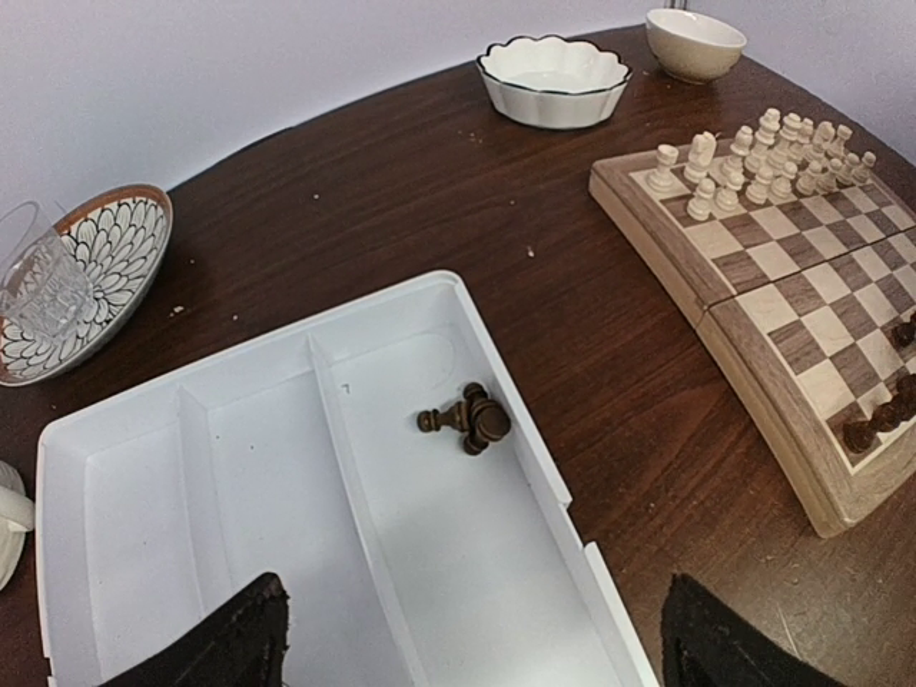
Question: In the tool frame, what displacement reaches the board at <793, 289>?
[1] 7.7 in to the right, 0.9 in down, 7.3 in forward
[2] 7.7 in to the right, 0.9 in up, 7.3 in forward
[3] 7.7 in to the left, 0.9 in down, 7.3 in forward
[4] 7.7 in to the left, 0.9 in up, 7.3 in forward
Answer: 2

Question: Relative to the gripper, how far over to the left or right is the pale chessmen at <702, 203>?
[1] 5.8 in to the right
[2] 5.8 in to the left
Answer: 1

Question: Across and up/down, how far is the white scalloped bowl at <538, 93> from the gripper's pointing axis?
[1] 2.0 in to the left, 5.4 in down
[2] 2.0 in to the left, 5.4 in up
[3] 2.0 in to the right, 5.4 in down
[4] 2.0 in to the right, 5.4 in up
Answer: 4

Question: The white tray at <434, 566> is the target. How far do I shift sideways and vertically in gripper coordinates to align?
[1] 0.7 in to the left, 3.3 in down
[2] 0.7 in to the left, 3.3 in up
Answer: 1

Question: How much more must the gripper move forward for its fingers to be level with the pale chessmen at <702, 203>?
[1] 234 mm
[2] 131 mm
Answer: 1

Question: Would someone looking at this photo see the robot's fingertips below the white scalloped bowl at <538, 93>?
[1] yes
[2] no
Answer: 1

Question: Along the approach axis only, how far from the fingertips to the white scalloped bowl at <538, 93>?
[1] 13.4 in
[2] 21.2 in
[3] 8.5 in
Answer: 1

